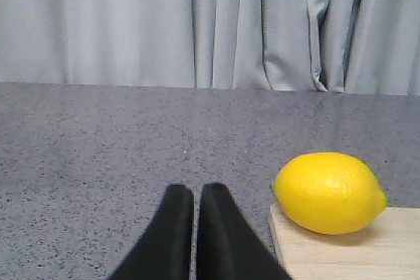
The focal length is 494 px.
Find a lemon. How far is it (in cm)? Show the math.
Pixel: (328, 191)
Endpoints: (286, 214), (372, 171)
Size in pixels = √((372 - 286)² + (214 - 171)²) = 96 px
Physical size ≈ 7.8 cm
Depth = focal length × physical size / size in pixels = 494 × 7.8 / 96 = 40.1 cm
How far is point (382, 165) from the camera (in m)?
0.574
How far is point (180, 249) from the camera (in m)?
0.085
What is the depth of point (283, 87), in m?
0.778
